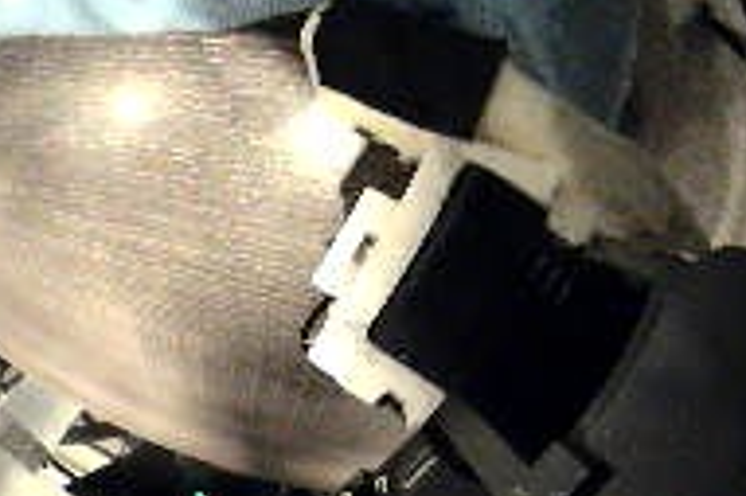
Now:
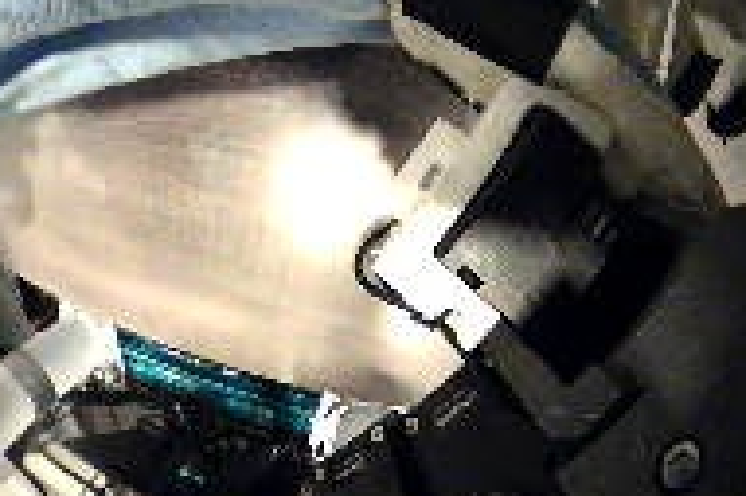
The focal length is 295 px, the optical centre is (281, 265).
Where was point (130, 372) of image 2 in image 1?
hidden
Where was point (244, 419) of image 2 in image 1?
hidden
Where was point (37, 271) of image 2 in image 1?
out of view
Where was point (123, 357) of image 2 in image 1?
hidden
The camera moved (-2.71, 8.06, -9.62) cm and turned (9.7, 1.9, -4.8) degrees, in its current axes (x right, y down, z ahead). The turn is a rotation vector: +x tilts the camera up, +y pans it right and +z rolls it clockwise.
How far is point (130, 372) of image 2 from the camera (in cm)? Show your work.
Same point in image 1: hidden, so can't triangulate
Depth ≈ 44.5 cm
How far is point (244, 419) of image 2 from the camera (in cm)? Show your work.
Same point in image 1: hidden, so can't triangulate
Depth ≈ 41.9 cm
